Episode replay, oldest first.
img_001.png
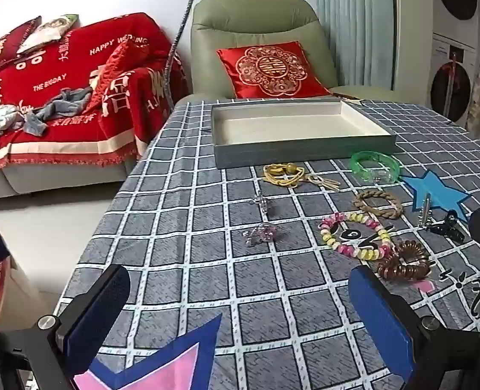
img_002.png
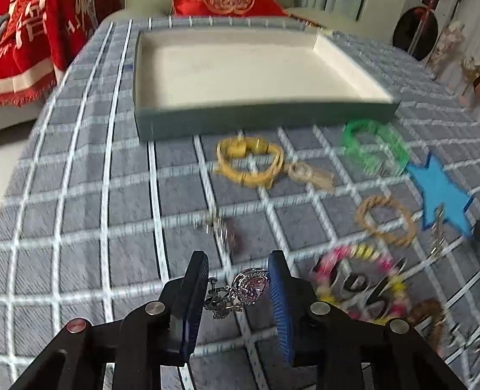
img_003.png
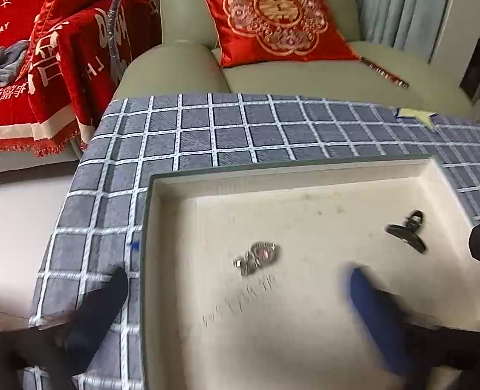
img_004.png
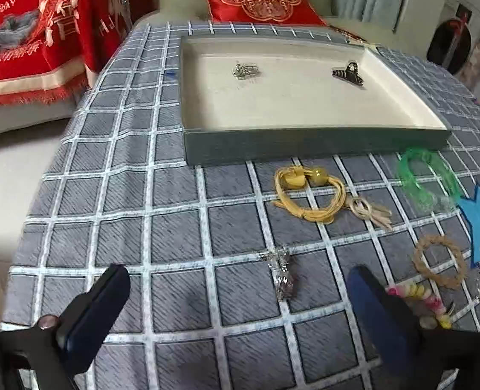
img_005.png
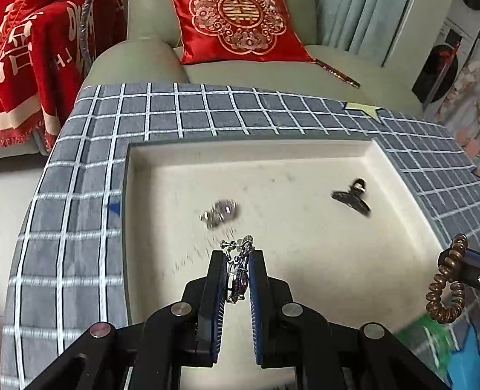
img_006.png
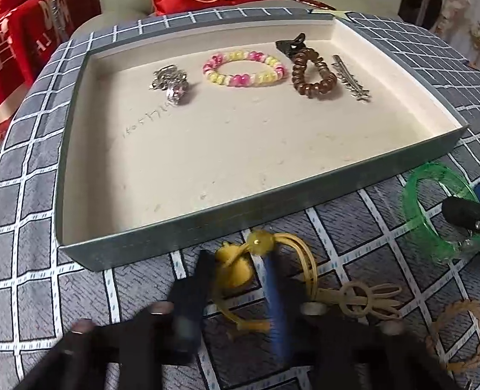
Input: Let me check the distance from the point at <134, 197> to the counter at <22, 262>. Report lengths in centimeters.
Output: 9.3
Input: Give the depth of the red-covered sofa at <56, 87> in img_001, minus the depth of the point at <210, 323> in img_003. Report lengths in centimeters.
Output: 117.1
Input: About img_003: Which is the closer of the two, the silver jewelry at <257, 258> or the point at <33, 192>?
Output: silver jewelry at <257, 258>
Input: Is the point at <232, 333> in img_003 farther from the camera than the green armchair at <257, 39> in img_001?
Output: No
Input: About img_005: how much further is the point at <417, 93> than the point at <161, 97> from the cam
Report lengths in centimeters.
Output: 93.3
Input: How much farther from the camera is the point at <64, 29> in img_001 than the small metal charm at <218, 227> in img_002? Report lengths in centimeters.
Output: 105.7
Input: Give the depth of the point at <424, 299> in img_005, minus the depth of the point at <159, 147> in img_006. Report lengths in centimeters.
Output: 3.7
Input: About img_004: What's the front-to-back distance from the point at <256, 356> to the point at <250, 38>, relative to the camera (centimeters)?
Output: 18.9
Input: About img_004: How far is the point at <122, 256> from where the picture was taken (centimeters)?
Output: 15.3
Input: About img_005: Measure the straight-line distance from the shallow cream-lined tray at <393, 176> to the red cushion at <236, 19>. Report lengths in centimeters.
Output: 65.8
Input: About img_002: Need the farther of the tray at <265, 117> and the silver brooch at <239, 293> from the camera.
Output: tray
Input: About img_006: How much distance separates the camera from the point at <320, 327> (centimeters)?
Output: 7.0
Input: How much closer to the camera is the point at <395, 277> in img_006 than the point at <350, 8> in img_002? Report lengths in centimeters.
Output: 76.0
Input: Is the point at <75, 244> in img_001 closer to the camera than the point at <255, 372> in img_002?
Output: No
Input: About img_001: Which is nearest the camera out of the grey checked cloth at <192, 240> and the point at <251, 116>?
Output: grey checked cloth at <192, 240>
